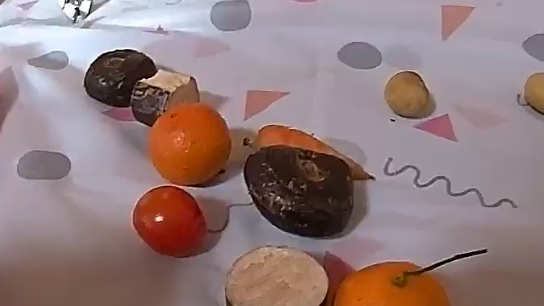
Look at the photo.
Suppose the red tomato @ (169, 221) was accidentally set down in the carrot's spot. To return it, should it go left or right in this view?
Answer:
left
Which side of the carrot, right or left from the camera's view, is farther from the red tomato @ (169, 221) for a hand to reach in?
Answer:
right
